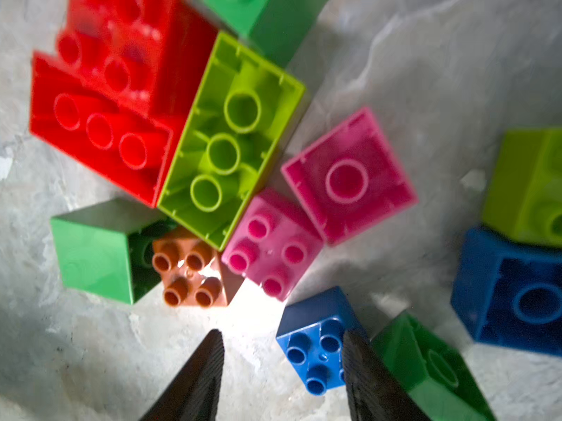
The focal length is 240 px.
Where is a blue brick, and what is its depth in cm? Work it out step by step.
Pixel: (529, 297)
Opposite edges: (519, 348), (543, 248)
Size in pixels = √((543 − 519)² + (348 − 248)²) = 103 px
Real size ≈ 3.3 cm
Distance from the camera = focal length × real size ÷ size in pixels = 240 × 3.3 ÷ 103 = 7.7 cm
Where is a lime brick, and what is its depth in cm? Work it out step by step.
Pixel: (546, 206)
Opposite edges: (544, 245), (553, 129)
Size in pixels = √((553 − 544)² + (245 − 129)²) = 116 px
Real size ≈ 3.2 cm
Distance from the camera = focal length × real size ÷ size in pixels = 240 × 3.2 ÷ 116 = 6.6 cm
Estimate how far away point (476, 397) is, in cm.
8.9
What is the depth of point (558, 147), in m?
0.067
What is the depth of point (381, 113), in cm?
9.2
